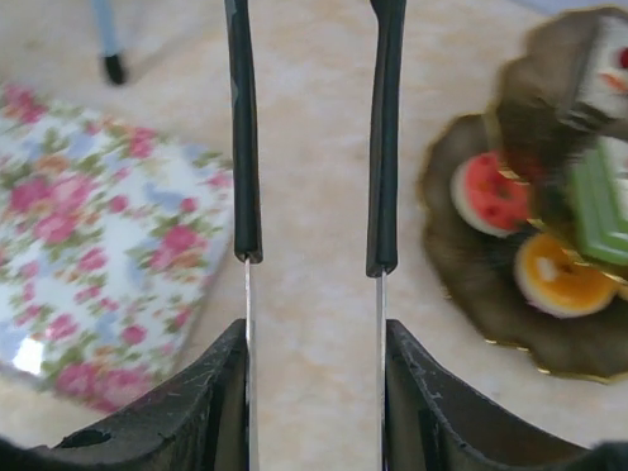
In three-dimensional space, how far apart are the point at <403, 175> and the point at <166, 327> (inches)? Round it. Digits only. 9
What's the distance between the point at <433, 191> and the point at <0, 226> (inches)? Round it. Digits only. 13
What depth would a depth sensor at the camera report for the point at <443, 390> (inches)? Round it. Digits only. 4
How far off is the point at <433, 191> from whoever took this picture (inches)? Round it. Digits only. 17
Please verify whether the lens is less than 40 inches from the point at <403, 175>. Yes
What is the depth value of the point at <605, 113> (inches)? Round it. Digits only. 12
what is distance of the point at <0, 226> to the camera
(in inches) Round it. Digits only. 17
